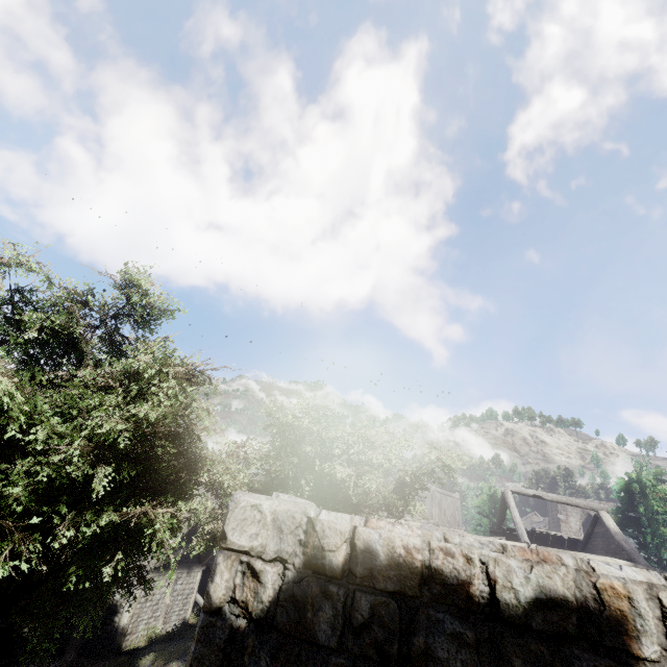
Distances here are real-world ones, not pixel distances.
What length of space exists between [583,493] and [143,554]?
84372mm

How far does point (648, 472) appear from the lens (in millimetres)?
29484

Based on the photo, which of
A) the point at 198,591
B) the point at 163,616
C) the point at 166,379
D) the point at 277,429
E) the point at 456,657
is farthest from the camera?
the point at 198,591

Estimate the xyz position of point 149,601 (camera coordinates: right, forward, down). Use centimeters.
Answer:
(-954, 1730, 1392)

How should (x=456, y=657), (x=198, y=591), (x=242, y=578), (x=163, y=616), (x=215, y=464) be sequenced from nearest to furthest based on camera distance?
1. (x=456, y=657)
2. (x=242, y=578)
3. (x=215, y=464)
4. (x=163, y=616)
5. (x=198, y=591)

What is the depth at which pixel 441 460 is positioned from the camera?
12.2 metres

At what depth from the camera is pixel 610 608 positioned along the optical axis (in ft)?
7.09

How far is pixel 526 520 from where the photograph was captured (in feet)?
195

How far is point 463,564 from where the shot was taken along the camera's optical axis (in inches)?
96.5

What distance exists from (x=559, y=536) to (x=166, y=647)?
73.6ft

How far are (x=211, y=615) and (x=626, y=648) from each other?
286 cm

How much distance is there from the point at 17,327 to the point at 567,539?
92.6 ft

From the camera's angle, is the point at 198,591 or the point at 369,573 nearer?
the point at 369,573

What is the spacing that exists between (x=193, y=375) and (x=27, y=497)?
279 centimetres

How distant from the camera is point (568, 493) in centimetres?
6775

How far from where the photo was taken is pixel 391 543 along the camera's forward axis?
2.62 m

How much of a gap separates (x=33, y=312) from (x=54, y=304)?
410 millimetres

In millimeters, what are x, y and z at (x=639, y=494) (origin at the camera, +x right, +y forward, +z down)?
(21740, 23703, 11444)

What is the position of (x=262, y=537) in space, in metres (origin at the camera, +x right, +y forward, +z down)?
(-0.61, 2.83, 1.73)

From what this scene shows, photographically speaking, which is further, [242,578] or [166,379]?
[166,379]

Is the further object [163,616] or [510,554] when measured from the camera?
[163,616]

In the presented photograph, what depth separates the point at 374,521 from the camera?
9.11 feet

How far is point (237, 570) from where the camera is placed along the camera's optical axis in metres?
2.78
